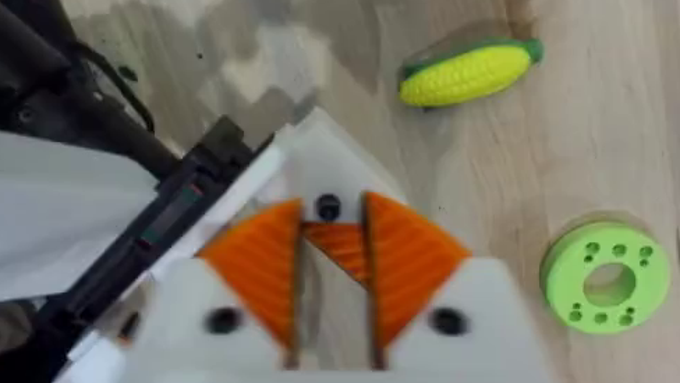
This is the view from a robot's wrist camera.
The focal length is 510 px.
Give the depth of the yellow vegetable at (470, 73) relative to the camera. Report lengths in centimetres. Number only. 32.9
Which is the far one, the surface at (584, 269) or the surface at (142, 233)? surface at (584, 269)
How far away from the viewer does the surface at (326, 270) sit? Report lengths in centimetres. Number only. 40.8
